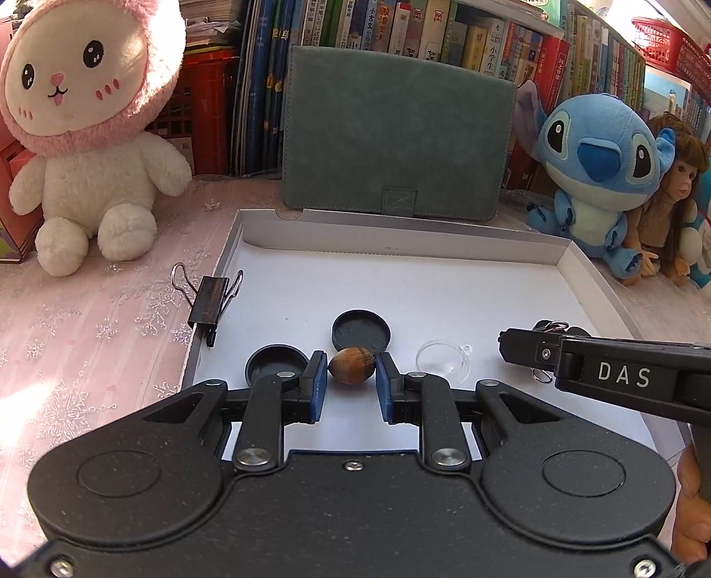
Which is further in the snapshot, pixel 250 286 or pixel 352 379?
pixel 250 286

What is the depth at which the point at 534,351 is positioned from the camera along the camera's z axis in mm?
160

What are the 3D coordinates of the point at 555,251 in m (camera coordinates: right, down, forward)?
(0.194, -0.027, 0.275)

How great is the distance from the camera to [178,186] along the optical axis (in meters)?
0.241

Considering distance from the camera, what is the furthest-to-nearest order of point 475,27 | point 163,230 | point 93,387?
point 475,27
point 163,230
point 93,387

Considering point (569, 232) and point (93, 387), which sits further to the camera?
point (569, 232)

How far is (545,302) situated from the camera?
243mm

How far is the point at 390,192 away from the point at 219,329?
0.192 meters

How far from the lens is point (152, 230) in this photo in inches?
8.55

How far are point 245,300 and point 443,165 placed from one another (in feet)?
0.690

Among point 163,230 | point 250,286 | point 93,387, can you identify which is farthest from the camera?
point 163,230

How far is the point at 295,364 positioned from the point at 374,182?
18.6 cm

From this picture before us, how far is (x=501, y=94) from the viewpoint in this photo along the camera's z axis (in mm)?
257

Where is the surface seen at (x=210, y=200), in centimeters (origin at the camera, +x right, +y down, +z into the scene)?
(-13.3, -7.4, 28.2)

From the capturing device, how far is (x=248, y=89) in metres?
0.278

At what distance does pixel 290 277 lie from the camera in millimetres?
223

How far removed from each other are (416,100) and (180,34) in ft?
0.661

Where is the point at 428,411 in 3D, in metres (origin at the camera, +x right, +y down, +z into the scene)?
(0.019, 0.034, 0.079)

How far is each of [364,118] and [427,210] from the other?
106 mm

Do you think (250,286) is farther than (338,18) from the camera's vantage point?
No

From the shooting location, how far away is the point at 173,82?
186 mm

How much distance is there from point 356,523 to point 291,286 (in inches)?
7.20

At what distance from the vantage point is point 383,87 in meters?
0.247
